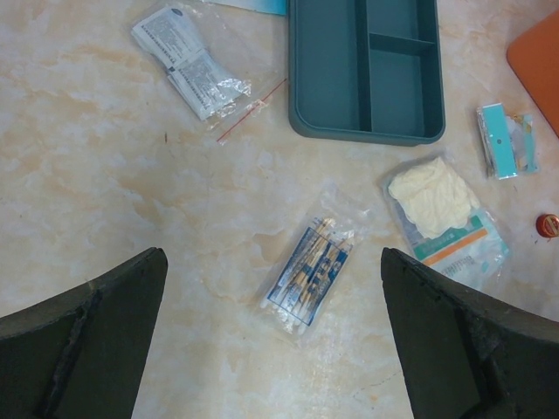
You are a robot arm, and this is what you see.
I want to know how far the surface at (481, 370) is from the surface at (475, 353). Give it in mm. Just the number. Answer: 3
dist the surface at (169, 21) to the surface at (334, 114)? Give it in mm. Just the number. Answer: 172
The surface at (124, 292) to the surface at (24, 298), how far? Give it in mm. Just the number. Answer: 231
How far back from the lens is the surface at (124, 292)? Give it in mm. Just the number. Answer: 107
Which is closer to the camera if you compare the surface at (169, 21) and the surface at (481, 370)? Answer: surface at (481, 370)
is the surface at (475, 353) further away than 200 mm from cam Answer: no
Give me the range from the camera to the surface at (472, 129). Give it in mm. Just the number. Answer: 411
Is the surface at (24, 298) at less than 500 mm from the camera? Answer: yes
